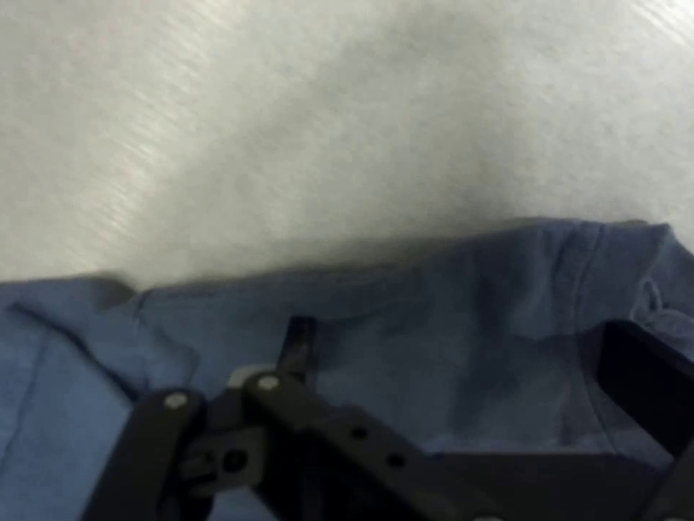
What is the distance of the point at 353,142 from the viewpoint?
146mm

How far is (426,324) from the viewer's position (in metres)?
0.156

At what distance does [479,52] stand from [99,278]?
130mm

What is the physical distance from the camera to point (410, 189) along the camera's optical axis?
14.8cm

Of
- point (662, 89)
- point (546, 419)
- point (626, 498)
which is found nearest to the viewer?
point (626, 498)

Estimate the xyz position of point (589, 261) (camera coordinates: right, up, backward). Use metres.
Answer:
(0.067, 0.000, -0.147)

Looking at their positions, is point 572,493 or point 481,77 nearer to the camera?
point 572,493

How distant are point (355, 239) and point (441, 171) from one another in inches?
1.23

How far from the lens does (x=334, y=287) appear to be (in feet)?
0.513

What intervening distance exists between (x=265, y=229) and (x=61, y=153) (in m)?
0.063

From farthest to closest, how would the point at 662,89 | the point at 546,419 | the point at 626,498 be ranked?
the point at 546,419 → the point at 662,89 → the point at 626,498

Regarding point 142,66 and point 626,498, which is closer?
point 626,498

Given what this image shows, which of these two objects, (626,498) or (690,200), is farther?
(690,200)

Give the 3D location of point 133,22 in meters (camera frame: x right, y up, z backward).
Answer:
(-0.056, 0.063, -0.141)

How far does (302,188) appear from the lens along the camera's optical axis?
5.98 inches

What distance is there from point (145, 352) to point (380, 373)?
7.6 cm

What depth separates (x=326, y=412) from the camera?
0.099 meters

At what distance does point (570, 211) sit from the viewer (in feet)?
0.482

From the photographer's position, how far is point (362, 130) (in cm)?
14.4

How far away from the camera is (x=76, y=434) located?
7.18 inches

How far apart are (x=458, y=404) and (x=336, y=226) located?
0.212 ft

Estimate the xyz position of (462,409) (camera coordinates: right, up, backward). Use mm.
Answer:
(35, -45, -158)

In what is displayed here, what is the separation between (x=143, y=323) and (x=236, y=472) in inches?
2.81
